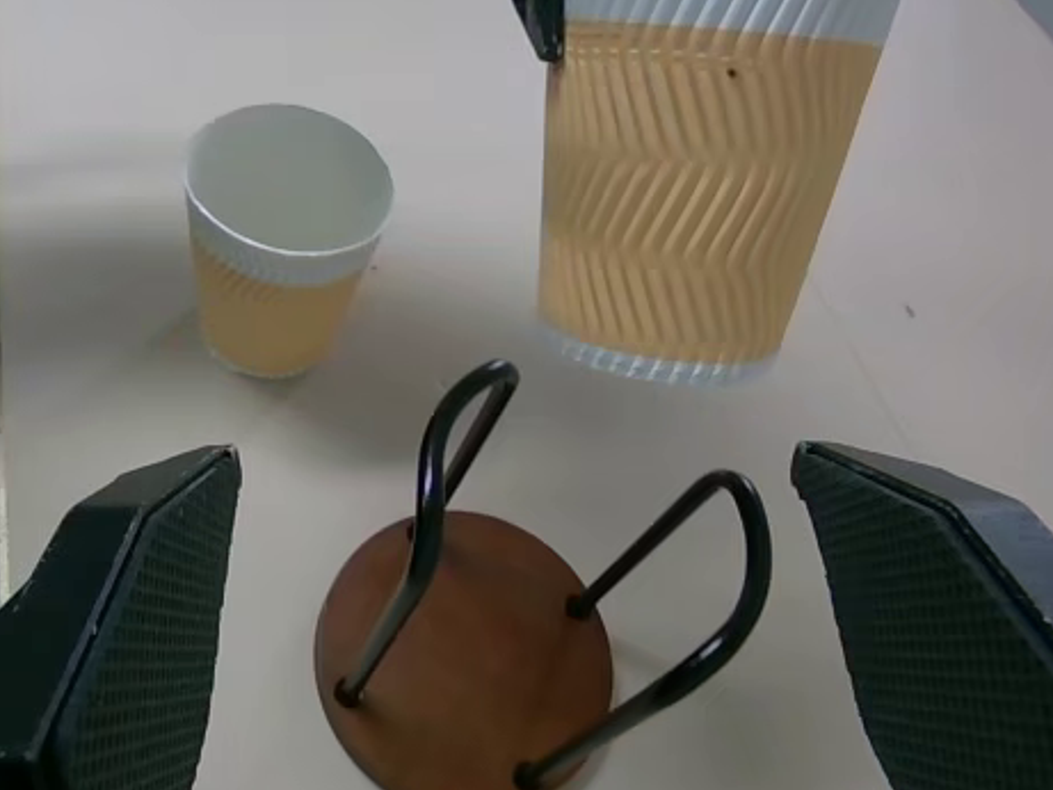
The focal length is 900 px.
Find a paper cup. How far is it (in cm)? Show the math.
Location: (288, 190)
Endpoints: (288, 106), (288, 375)
Span in pixels = 375 − 106 = 269 px
Physical span ≈ 10.2 cm
Distance from the camera = focal length × physical span / span in pixels = 900 × 10.2 / 269 = 34.1 cm
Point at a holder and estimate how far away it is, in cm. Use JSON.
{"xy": [467, 699], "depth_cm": 30.0}
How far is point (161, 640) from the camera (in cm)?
7.7
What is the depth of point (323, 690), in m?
0.293
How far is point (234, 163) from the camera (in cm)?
32.4
